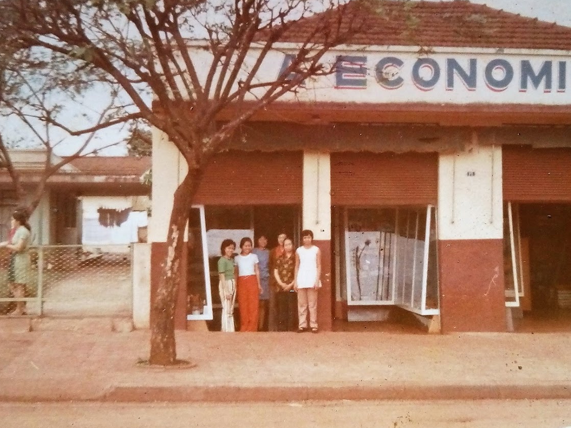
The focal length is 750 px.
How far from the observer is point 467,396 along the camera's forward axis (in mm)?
8665

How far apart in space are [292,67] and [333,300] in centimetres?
546

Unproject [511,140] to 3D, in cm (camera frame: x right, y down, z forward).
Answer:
(391, -127, 1282)

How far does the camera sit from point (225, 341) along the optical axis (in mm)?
11581

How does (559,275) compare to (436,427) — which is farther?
(559,275)

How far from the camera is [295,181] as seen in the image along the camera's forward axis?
1276cm

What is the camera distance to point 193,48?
40.6 ft

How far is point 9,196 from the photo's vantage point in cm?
2149

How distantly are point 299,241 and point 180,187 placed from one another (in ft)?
14.1

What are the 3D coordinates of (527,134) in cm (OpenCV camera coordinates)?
(420, -138, 1284)

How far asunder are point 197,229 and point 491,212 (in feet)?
16.7

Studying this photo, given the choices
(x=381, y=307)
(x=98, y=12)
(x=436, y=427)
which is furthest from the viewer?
(x=381, y=307)

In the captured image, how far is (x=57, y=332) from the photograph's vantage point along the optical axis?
12.0 metres

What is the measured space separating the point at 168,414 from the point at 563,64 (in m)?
9.27

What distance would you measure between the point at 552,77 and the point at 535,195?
2.10 metres

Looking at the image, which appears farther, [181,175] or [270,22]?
[181,175]

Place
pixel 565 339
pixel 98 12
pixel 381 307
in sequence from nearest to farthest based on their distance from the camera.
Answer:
pixel 98 12 < pixel 565 339 < pixel 381 307

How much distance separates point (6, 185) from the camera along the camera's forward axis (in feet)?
68.7

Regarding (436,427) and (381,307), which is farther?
(381,307)

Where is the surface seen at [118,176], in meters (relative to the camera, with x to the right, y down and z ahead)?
(-4.81, -1.08, 22.00)

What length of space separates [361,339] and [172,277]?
12.0ft

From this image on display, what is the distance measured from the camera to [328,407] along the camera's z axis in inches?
320

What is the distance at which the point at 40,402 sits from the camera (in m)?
8.46
